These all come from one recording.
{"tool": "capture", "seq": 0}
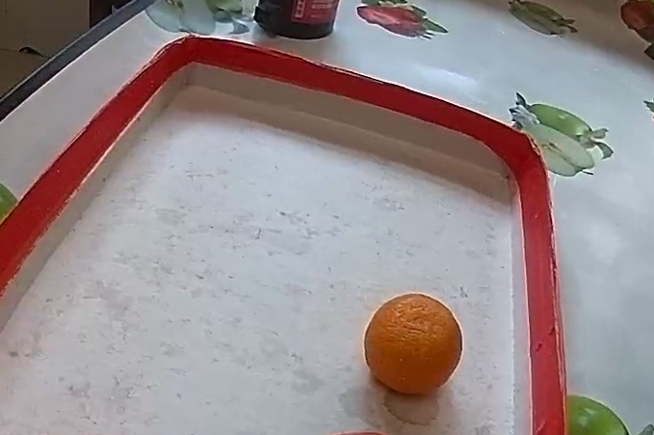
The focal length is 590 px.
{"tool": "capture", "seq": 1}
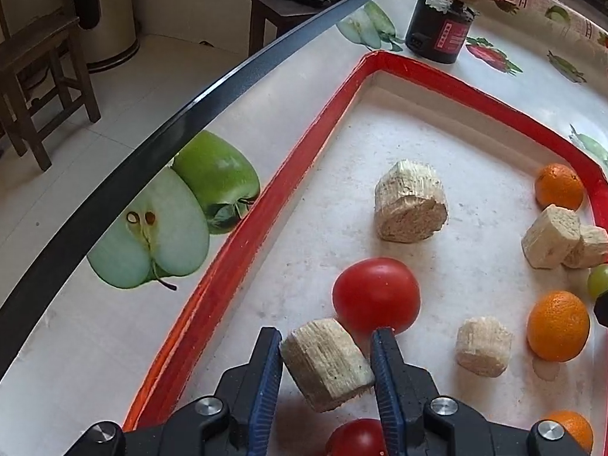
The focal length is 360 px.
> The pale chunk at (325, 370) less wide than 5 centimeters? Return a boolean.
True
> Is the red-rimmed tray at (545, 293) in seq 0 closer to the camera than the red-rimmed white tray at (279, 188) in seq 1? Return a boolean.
False
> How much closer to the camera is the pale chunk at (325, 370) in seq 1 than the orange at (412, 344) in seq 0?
9.3 centimeters
